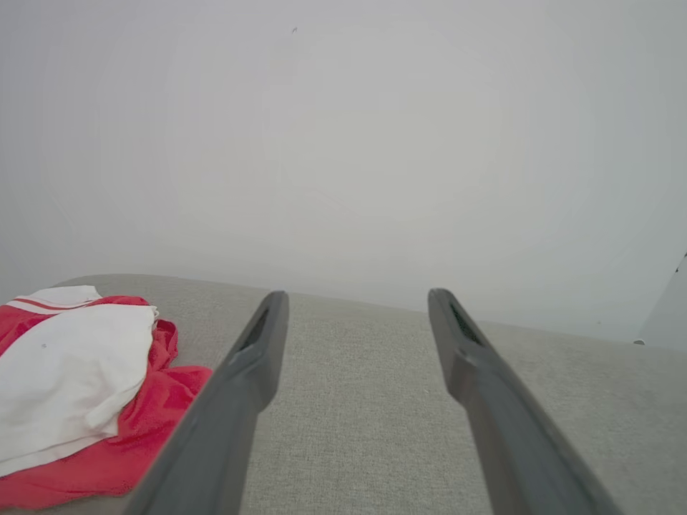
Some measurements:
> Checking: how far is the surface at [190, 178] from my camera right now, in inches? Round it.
19 in.
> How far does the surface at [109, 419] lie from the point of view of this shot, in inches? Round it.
8 in.
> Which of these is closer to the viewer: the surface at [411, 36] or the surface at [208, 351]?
The surface at [208, 351].
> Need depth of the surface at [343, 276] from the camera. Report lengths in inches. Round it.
21 in.
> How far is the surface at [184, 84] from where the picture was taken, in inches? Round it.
17 in.
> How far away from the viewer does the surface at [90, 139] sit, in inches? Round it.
19 in.
